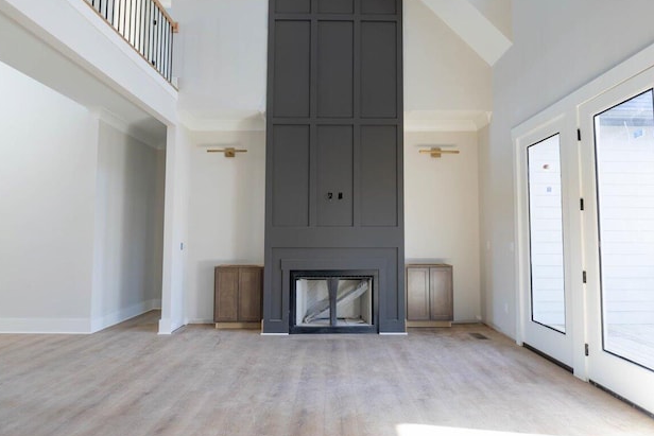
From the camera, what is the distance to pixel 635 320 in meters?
2.68

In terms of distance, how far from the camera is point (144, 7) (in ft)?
14.8

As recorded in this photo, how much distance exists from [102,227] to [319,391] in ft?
12.7

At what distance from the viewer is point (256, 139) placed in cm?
571

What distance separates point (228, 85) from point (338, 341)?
3.55 metres

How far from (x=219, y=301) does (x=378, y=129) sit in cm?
312

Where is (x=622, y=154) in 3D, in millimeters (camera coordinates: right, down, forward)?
(2172, -468, 2789)

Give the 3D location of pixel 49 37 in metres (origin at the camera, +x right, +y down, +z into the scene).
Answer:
(-2.03, -1.32, 2.84)

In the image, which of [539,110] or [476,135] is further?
[476,135]

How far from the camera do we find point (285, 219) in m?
4.98

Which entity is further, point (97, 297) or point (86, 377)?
point (97, 297)

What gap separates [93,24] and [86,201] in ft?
8.20

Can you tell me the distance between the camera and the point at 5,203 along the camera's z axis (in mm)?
5030

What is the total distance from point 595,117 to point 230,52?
4231mm

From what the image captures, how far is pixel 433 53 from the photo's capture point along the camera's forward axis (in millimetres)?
5154

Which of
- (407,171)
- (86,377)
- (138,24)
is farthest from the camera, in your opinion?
(407,171)

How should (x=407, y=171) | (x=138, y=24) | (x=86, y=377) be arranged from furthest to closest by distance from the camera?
(x=407, y=171) → (x=138, y=24) → (x=86, y=377)

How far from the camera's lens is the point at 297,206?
197 inches

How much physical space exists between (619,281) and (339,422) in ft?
7.50

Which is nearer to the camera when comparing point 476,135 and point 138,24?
point 138,24

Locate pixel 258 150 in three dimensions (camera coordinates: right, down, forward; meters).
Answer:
(-1.01, -1.01, 5.71)

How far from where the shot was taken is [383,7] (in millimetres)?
5146

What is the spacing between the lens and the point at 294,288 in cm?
496
